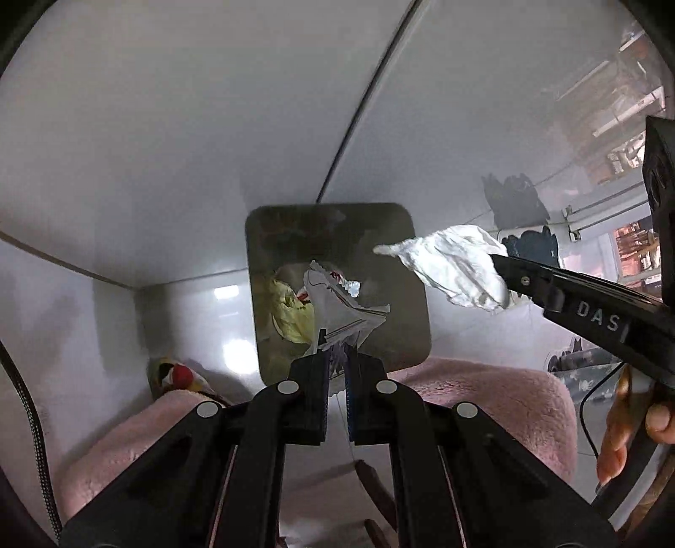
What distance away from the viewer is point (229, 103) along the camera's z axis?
0.388 ft

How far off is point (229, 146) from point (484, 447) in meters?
0.208

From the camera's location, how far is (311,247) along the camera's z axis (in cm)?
27.5

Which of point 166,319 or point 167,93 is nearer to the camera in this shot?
point 167,93

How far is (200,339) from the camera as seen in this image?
522mm

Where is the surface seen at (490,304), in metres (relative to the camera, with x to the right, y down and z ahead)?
(0.090, 0.020, 0.134)

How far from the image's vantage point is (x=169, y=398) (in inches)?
13.73

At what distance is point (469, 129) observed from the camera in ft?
0.597

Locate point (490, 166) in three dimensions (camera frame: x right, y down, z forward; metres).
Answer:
(0.187, -0.129, 0.262)

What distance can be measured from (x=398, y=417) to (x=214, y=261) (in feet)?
1.466

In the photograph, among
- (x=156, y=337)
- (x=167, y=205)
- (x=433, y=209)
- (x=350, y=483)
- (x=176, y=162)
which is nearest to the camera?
(x=176, y=162)

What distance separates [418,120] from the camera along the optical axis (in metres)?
0.168

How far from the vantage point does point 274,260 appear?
260 mm

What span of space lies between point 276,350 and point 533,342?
1042mm

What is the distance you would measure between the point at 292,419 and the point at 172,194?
21.3cm

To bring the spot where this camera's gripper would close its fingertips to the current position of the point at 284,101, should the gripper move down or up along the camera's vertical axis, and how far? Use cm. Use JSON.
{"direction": "up", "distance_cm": 13.7}

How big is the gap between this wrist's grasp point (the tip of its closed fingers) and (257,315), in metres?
0.139

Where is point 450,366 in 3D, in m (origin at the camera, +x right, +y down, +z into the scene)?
(0.200, 0.168, 0.409)

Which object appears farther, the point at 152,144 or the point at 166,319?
the point at 166,319

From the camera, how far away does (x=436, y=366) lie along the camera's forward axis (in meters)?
0.427

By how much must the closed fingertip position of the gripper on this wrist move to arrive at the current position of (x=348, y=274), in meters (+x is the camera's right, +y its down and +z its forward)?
(0.011, -0.032, 0.153)

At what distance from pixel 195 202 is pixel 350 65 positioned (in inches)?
7.38

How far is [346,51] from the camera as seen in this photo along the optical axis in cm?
9.9

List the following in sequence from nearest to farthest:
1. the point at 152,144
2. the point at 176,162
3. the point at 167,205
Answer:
the point at 152,144
the point at 176,162
the point at 167,205

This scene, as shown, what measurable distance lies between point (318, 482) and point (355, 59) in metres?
0.813

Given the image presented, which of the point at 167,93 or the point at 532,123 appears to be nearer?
the point at 167,93

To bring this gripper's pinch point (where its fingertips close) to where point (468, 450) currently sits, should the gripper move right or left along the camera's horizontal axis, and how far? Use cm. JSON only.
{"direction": "right", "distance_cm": 3.2}
